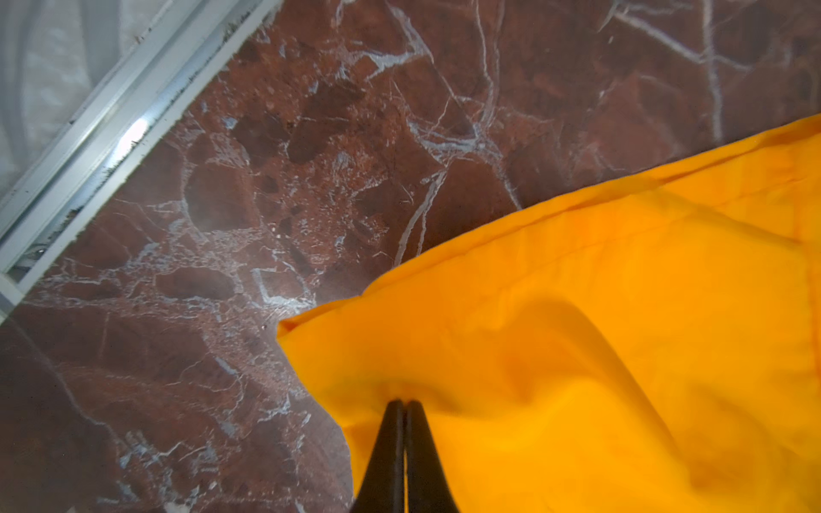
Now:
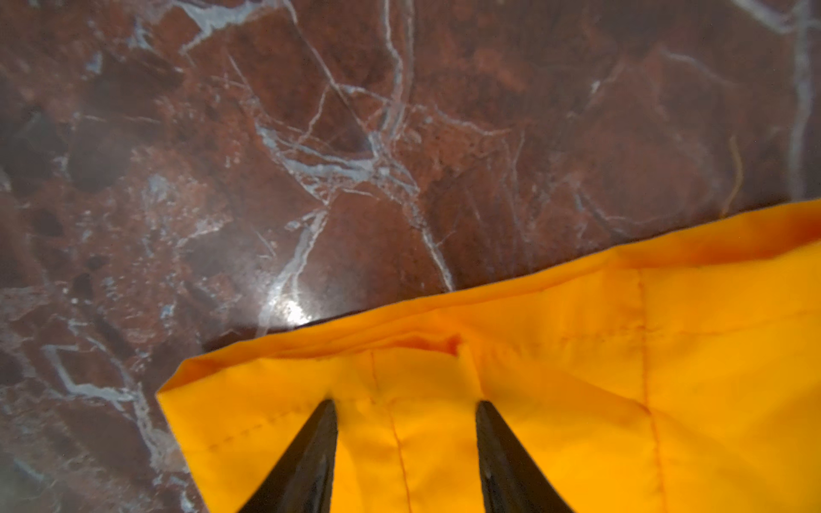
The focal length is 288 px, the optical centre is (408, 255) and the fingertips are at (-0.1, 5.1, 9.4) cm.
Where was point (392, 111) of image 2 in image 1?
[487, 110]
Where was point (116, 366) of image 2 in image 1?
[300, 281]
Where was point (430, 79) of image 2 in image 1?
[509, 92]
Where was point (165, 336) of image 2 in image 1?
[336, 258]
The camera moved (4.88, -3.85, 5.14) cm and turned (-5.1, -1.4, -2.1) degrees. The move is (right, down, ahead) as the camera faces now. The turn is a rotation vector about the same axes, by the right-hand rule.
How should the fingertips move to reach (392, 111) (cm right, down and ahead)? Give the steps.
Match in image 1: (487, 110)
Lens distortion: small
With the camera's turn undone = (487, 110) rotated by (5.1, 1.4, 2.1) degrees = (505, 78)
Shift in x = 505 − 392 = 113 px
Pixels from centre = 505 − 408 = 97 px
Depth = (focal length × move right − pixels from centre × move ahead) ÷ shift = (288 × 4.88 − 97 × 5.14) ÷ 113 = (1405.44 − 498.58) ÷ 113 = 906.86 ÷ 113 = 8.0 cm
Right of the camera ≈ -0.5 cm
Down from the camera ≈ -3.8 cm
Offset = (right, down, depth) − fingertips = (-0.5, -3.8, 8.0) − (-0.1, 5.1, 9.4) = (-0.4, -8.9, -1.4) cm
Between the fingers? no
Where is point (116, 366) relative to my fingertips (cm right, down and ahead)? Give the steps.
Match in image 1: (300, 281)
Lens distortion: small
With the camera's turn undone = (300, 281) rotated by (5.1, 1.4, 2.1) degrees = (308, 251)
Shift in x = 308 − 116 = 192 px
Pixels from centre = 308 − 408 = -100 px
Depth = (focal length × move right − pixels from centre × move ahead) ÷ shift = (288 × 4.88 − (-100) × 5.14) ÷ 192 = (1405.44 − (-514)) ÷ 192 = 1919.44 ÷ 192 = 10.0 cm
Right of the camera ≈ -10.2 cm
Down from the camera ≈ 3.6 cm
Offset = (right, down, depth) − fingertips = (-10.2, 3.6, 10.0) − (-0.1, 5.1, 9.4) = (-10.1, -1.5, 0.6) cm
Between the fingers? no
